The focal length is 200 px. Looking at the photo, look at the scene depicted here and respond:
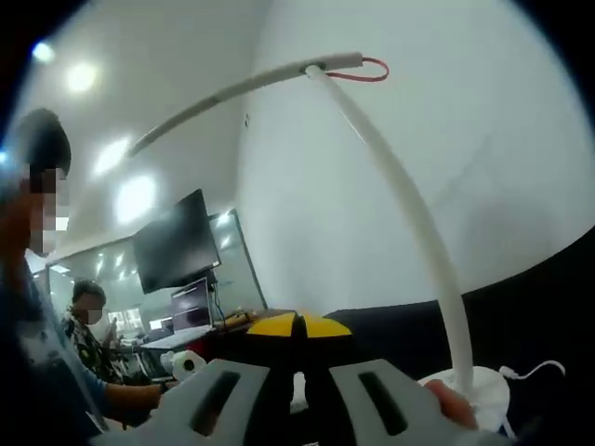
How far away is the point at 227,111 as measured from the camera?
3.849 ft

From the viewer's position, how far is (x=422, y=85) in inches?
11.78

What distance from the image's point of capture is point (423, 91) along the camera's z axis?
0.996 feet

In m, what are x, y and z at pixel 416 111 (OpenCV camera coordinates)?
(0.273, -0.262, 0.340)

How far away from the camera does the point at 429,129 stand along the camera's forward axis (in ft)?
1.08

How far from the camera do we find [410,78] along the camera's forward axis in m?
0.32

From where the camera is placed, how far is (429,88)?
28.6cm

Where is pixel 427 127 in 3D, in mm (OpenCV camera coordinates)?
(287, -217, 332)

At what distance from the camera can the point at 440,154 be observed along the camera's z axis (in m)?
0.32

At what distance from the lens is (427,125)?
33.0cm

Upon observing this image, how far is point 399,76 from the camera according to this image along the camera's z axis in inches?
13.41

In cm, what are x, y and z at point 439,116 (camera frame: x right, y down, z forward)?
(30.3, -23.3, 29.5)
